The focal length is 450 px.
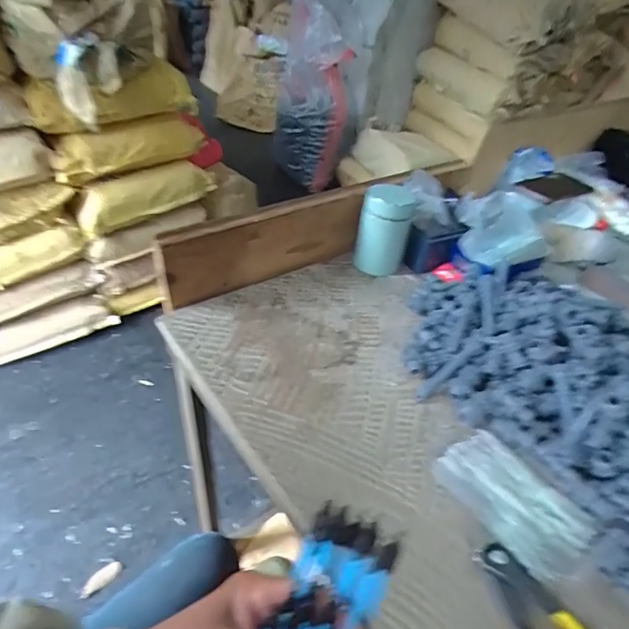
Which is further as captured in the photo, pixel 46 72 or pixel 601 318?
pixel 46 72

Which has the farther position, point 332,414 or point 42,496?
point 42,496

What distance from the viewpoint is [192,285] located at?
53.9 centimetres

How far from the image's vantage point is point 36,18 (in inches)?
38.47

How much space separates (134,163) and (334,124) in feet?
3.973

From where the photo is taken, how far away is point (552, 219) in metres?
0.764

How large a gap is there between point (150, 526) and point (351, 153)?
2.062 m

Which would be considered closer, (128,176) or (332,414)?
(332,414)

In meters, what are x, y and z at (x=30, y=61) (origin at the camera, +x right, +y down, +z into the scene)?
(-0.626, -0.556, 0.995)

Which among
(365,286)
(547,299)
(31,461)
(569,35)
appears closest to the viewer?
(547,299)

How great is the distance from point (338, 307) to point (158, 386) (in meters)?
0.989

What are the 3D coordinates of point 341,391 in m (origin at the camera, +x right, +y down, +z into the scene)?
(0.028, 0.080, 0.472)

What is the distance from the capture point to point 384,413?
454 millimetres

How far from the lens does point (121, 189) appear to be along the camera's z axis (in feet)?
4.369

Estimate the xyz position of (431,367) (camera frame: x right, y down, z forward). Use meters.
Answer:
(0.126, 0.057, 0.490)

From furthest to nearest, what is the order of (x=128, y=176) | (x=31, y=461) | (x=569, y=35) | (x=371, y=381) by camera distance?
(x=569, y=35) → (x=128, y=176) → (x=31, y=461) → (x=371, y=381)

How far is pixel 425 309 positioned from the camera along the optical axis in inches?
22.33

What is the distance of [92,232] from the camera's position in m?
1.358

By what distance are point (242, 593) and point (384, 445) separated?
0.217 m

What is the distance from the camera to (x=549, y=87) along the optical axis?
2271 mm

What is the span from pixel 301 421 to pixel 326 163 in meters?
2.329

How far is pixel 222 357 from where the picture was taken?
19.15 inches

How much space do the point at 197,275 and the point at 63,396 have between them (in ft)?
3.317
